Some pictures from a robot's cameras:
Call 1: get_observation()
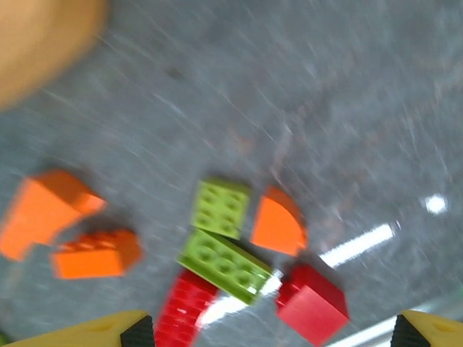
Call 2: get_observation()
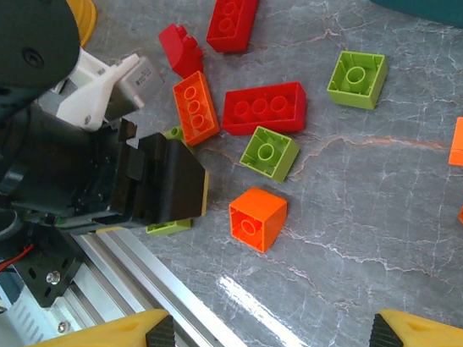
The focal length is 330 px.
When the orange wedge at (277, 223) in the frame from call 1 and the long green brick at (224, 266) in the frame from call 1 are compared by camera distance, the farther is the long green brick.
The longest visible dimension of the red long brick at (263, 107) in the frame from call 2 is 6.7 cm.
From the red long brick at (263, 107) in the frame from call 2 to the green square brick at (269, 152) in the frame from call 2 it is 3.8 cm.
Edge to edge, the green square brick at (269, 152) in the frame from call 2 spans 3.7 cm.
